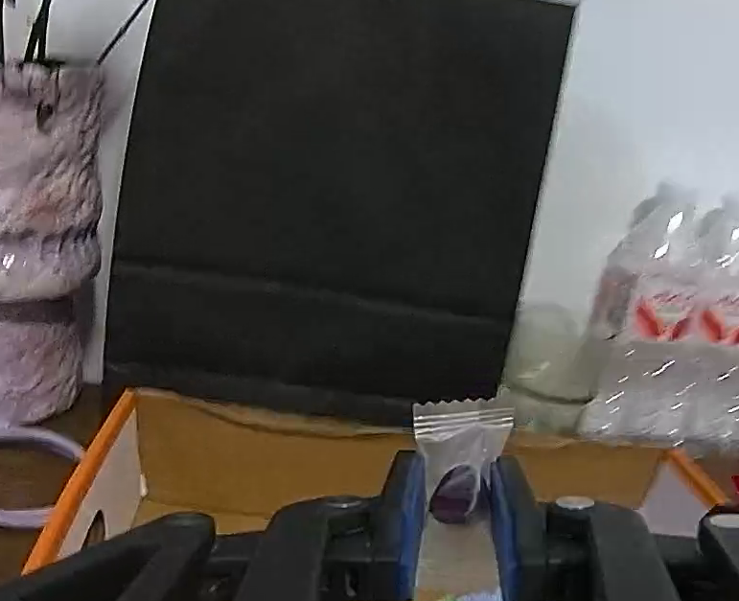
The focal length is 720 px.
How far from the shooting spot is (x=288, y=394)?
44.2cm

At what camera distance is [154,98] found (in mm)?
389

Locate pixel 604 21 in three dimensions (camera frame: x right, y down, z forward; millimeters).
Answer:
(174, -214, 495)

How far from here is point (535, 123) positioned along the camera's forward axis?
0.400 metres

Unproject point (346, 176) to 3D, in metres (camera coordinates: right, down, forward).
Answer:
(-0.014, -0.072, 0.413)

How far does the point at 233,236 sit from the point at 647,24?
1.151 ft

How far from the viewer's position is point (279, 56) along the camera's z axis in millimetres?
396

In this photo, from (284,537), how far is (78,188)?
38.8 cm

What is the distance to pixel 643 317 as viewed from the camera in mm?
509

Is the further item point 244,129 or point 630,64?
point 630,64

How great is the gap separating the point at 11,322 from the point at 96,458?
0.561 feet

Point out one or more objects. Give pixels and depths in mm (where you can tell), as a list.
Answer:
- small clear candy packet (462, 438)
- open cardboard box (235, 457): 392 mm

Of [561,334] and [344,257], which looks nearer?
[344,257]

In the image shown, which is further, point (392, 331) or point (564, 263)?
point (564, 263)

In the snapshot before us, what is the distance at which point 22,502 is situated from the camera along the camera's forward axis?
36.9cm

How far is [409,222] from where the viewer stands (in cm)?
41.9

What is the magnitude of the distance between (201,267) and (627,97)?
0.342m

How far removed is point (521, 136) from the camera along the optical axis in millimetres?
403
